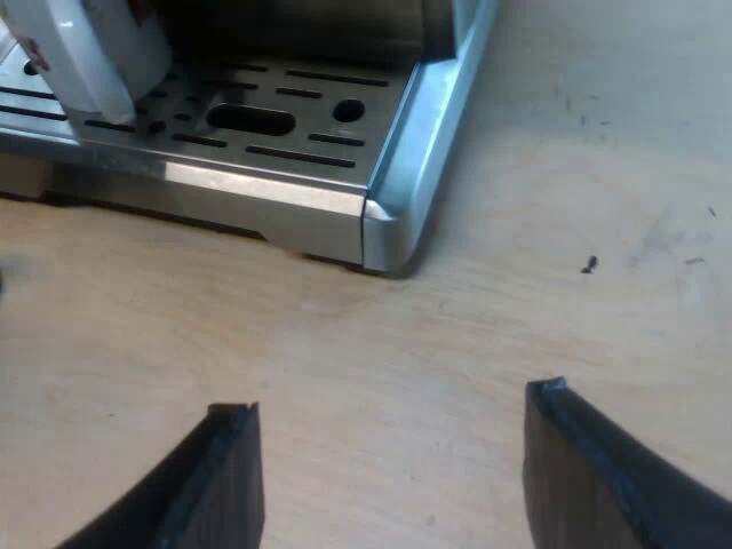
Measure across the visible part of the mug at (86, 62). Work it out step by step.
Actual span ≈ 7.9 cm
Edge pixels: (32, 62), (170, 62)
Span in the image = 170 - 32 = 138 px
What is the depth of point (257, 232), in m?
0.44
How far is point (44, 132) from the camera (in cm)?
43.0
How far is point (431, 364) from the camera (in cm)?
37.9
